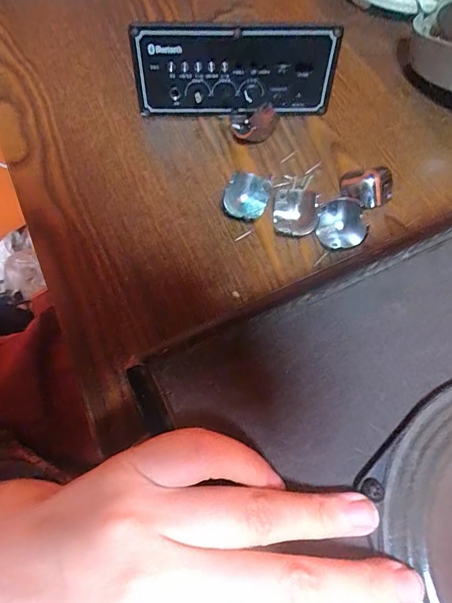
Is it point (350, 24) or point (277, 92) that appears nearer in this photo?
point (277, 92)

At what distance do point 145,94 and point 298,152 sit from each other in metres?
0.12

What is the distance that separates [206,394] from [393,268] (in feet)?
0.32

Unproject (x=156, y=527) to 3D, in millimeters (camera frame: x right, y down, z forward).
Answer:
(-20, 66, 118)

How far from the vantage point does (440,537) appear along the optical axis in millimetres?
142

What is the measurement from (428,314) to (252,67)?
21.8 centimetres

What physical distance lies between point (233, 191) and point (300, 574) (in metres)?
0.23

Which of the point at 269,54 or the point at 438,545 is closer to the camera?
the point at 438,545

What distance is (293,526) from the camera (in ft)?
0.41

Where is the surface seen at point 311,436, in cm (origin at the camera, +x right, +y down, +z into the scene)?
(3.2, 5.1, 15.1)

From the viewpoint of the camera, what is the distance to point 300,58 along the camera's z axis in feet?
0.94

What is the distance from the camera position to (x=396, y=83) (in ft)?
1.10

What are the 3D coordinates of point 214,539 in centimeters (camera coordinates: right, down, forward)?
(-0.3, 7.1, 11.9)

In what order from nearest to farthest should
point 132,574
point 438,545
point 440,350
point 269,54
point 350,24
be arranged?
point 132,574
point 438,545
point 440,350
point 269,54
point 350,24

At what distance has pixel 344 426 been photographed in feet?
0.50

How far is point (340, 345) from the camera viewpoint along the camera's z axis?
6.48 inches

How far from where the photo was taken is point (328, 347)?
164mm

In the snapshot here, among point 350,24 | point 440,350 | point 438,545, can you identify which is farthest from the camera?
point 350,24

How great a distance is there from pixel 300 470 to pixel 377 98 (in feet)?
1.01

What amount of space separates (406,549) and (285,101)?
0.957 ft

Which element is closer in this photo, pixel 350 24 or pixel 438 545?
pixel 438 545

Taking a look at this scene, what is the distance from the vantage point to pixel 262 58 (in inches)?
11.09

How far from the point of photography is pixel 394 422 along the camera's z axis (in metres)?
0.15
